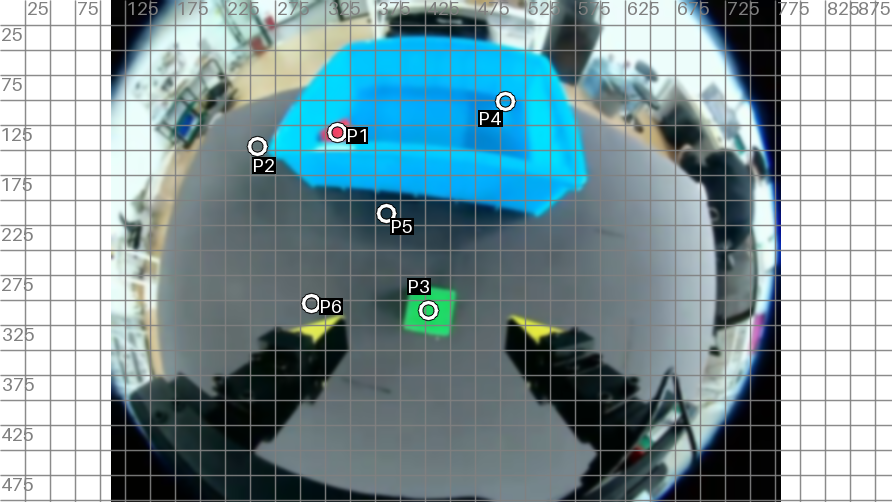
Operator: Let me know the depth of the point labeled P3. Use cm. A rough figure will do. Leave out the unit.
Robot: 14
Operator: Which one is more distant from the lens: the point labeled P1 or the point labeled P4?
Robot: point labeled P4
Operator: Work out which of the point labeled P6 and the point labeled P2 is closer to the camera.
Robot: point labeled P6
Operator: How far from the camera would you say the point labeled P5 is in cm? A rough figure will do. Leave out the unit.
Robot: 18
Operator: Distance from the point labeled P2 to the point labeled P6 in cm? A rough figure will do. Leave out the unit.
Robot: 24
